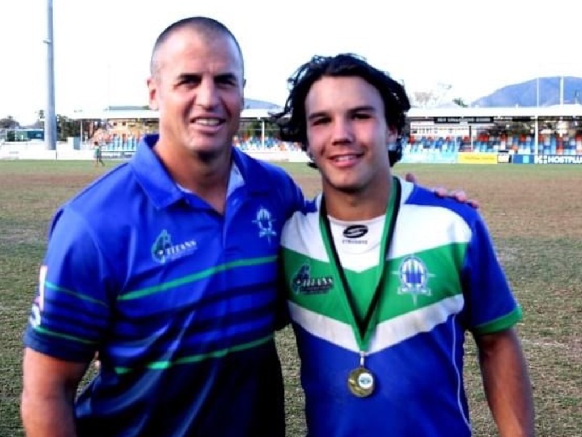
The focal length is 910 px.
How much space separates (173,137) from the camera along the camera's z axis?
2.85 m

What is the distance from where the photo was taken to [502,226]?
17156 millimetres

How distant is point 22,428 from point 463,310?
3619 millimetres

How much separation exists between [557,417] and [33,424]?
4.21 metres

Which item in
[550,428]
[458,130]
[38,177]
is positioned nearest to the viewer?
[550,428]

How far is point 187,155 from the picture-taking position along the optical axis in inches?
112

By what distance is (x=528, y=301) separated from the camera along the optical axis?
381 inches

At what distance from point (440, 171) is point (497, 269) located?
4120cm

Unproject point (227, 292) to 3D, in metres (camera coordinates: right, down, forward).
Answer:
(-0.19, 0.23, 2.78)

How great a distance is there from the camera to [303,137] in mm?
3193

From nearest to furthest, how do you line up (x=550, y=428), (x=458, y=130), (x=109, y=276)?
(x=109, y=276), (x=550, y=428), (x=458, y=130)

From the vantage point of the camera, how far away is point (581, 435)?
18.5 ft

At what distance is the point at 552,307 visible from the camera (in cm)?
939

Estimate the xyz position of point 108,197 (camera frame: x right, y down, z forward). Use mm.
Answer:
(-539, -61, 2686)

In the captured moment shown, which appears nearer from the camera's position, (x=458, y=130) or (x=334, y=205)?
(x=334, y=205)

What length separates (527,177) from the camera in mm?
38312

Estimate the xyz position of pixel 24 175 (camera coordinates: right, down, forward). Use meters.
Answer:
(-11.29, -1.82, 38.53)

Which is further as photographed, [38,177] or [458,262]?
[38,177]

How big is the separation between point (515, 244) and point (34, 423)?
40.9 feet

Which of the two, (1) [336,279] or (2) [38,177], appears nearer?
(1) [336,279]

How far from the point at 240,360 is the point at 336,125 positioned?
0.80m

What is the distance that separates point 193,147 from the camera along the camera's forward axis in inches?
110

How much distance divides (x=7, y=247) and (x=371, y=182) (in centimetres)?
1178
